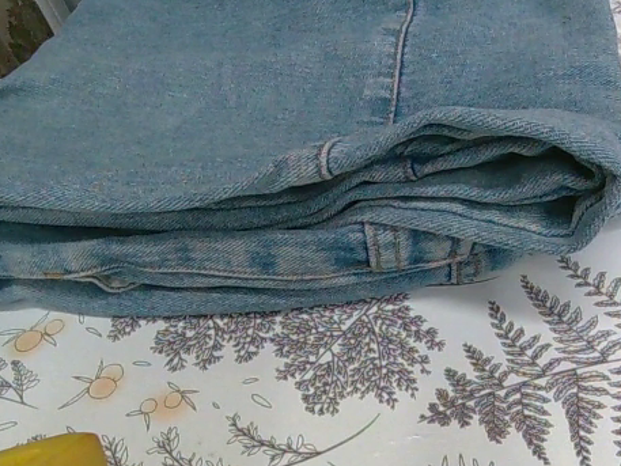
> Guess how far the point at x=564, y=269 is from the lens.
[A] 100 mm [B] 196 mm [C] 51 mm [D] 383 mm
B
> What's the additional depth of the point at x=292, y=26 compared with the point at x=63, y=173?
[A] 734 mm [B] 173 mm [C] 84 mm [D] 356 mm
C
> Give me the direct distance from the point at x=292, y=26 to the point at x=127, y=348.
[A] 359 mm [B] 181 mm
B
